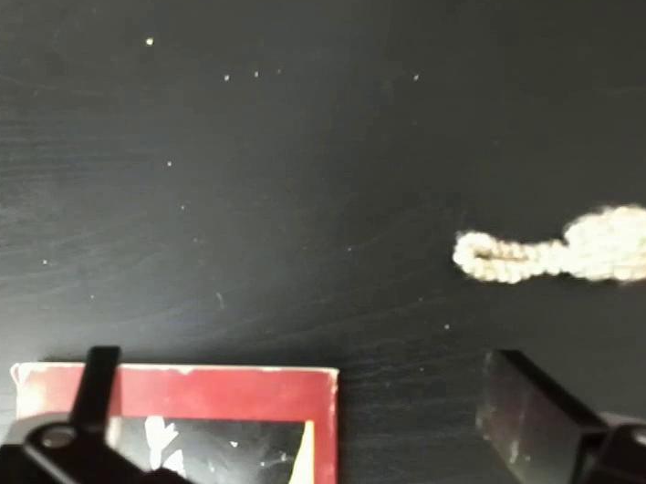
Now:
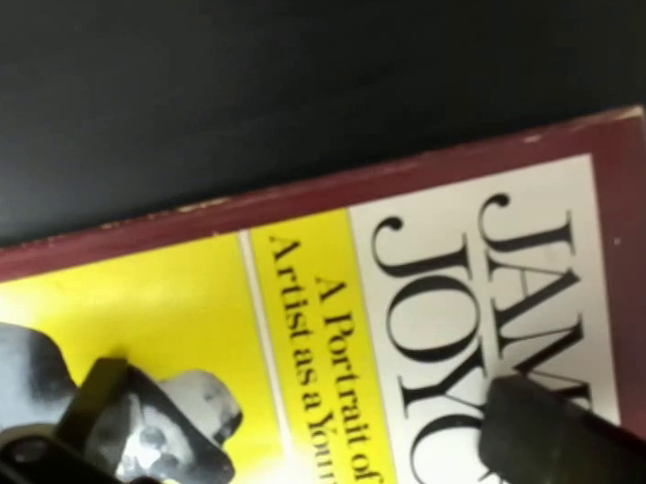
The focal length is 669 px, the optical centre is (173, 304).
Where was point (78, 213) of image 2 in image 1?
out of view
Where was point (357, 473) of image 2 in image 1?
out of view
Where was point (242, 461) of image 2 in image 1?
out of view
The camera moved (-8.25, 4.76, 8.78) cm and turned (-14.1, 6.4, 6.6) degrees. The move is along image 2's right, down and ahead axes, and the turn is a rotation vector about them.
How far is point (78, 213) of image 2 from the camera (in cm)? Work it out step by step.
Same point in image 1: out of view, so can't triangulate
Depth by eye ≈ 16.0 cm
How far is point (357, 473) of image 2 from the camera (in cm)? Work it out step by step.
Same point in image 1: out of view, so can't triangulate
Depth by eye ≈ 15.8 cm
